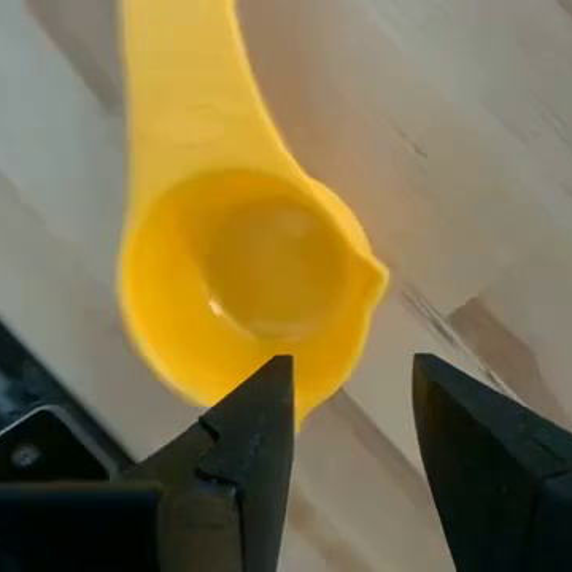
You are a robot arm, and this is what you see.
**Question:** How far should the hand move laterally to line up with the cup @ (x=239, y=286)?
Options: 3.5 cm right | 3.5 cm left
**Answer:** 3.5 cm left

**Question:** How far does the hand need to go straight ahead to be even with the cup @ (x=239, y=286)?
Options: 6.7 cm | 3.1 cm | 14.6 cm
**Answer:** 6.7 cm

